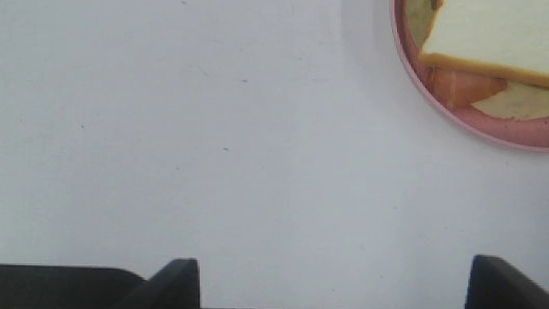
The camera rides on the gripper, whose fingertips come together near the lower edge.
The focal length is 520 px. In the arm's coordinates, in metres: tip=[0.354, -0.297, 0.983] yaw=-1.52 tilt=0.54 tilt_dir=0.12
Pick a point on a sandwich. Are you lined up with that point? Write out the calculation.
Sandwich: pixel (515, 8)
Spot straight below the gripper: (338, 269)
Offset right in the picture ≈ 0.116 m
Offset up in the picture ≈ 0.169 m
Picture right, in the arm's axes = (cos(yaw), sin(yaw)) = (cos(-1.52), sin(-1.52)) = (0.051, -0.999)
Picture up, in the arm's axes = (-sin(yaw), cos(yaw)) = (0.999, 0.051)
Move = offset right · picture right + offset up · picture up = 0.116 · (0.051, -0.999) + 0.169 · (0.999, 0.051) = (0.175, -0.107) m
New position = tip + move = (0.354, -0.297) + (0.175, -0.107) = (0.529, -0.404) m
Length of the move = √(0.175² + (-0.107)²) = 0.205 m
Lined up (within 0.02 m)? 0.205 ≥ 0.02, so no
